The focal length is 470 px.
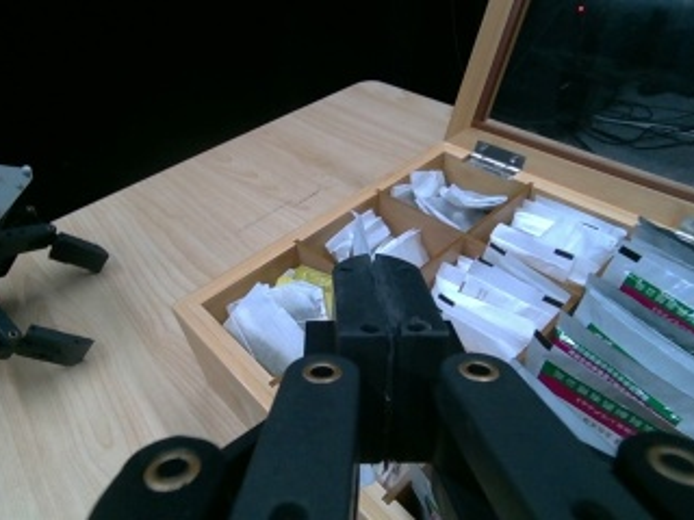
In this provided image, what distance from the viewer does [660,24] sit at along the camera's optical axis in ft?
0.901

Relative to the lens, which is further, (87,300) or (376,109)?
(376,109)

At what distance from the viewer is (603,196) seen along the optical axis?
11.27 inches

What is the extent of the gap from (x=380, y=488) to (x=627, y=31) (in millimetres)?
293

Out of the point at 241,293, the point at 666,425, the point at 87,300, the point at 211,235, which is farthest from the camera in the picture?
the point at 211,235

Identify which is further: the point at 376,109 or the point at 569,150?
the point at 376,109

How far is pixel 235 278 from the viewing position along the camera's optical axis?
25.9cm

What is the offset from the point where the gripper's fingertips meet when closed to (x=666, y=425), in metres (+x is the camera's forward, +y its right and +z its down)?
(0.058, 0.109, 0.053)

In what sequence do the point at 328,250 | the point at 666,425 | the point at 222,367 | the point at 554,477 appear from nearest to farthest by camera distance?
the point at 554,477 → the point at 666,425 → the point at 222,367 → the point at 328,250

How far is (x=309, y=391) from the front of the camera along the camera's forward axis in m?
0.065

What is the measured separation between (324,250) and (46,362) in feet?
0.687

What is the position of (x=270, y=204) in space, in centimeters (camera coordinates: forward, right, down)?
(43.6, -7.2, -5.1)

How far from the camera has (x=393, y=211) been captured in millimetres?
307

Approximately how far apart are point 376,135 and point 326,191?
115 mm

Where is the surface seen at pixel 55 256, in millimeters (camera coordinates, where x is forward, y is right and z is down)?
(357, -226, -3)

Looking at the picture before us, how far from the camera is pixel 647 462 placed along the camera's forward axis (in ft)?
0.176

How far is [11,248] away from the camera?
321 mm

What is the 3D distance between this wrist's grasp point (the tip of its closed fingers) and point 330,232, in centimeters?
18.2

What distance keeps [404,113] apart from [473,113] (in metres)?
0.225

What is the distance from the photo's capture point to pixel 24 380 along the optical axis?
30.8 cm

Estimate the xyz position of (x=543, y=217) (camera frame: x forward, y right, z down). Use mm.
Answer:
(290, 119, -26)

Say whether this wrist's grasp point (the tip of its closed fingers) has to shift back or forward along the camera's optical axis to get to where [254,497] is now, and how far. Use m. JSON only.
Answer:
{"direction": "back", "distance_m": 0.065}

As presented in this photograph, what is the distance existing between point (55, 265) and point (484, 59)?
379 millimetres

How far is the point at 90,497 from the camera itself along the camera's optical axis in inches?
9.80

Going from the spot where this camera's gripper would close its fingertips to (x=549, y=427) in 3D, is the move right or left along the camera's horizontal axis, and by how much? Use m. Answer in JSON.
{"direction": "right", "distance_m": 0.019}

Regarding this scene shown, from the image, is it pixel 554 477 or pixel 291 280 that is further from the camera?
pixel 291 280
